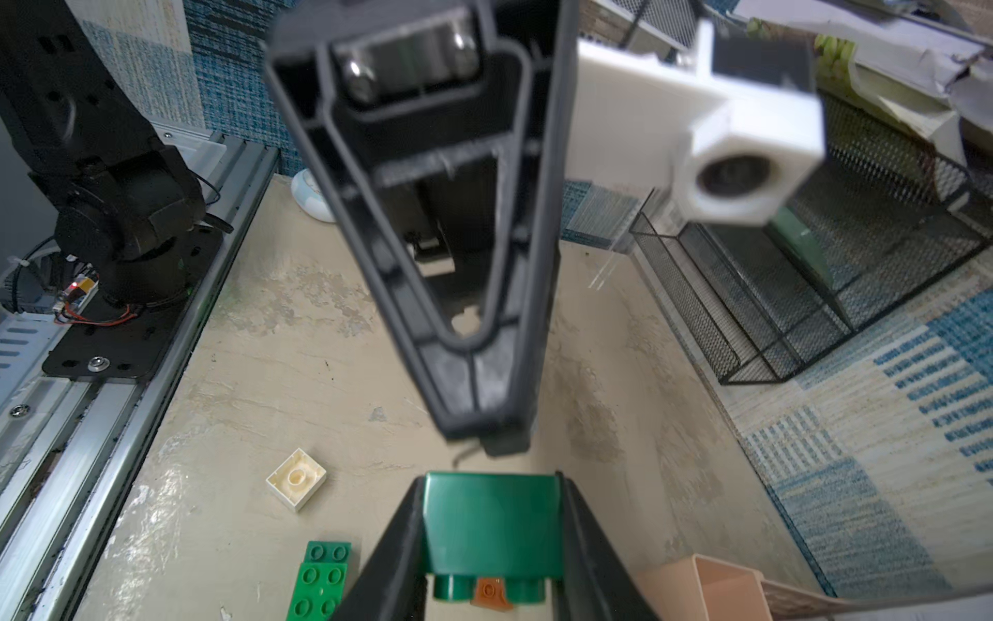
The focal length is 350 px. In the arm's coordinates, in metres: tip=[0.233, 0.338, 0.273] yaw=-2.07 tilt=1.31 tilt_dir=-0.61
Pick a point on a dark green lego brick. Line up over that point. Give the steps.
Dark green lego brick: pixel (491, 525)
Spot straight below the gripper: (493, 506)
Offset right in the image ≈ -0.003 m
Offset up in the image ≈ -0.006 m
Image right, in the arm's axes = (cos(yaw), sin(yaw)) = (cos(-2.07), sin(-2.07)) = (-0.479, -0.878)
Image up, in the arm's axes = (-sin(yaw), cos(yaw)) = (0.878, -0.479)
Move = offset right × image right + offset up × image up = -0.003 × (-0.479, -0.878) + (-0.006) × (0.878, -0.479) = (-0.004, 0.006) m
New position = tip + move = (0.233, 0.338) + (-0.004, 0.006) = (0.229, 0.344) m
Distance to move = √((-0.004)² + 0.006²) = 0.007 m
Lined up already (within 0.02 m)? 0.007 < 0.02, so yes
